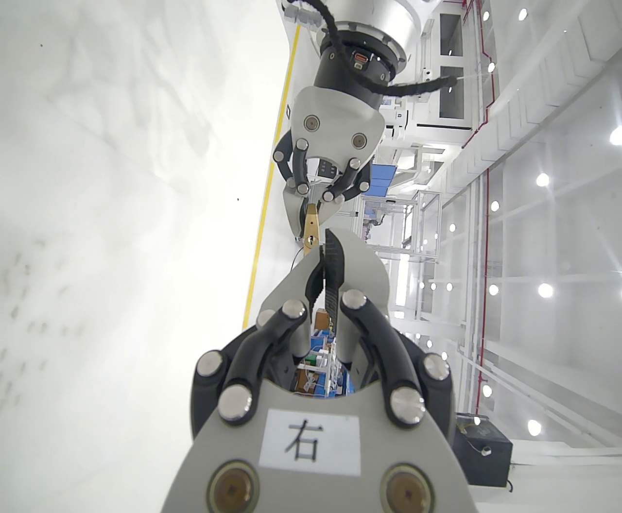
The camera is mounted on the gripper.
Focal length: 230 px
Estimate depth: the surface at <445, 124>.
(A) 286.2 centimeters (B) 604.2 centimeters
B
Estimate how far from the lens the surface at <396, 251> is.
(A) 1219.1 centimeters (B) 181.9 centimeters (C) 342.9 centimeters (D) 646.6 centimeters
C
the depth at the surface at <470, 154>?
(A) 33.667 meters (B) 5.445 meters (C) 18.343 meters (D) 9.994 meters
B
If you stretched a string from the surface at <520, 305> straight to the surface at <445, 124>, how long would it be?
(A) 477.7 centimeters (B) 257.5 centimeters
A
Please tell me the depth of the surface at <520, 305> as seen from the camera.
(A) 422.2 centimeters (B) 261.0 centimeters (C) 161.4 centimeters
A
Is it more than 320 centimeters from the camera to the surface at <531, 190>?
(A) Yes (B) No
A
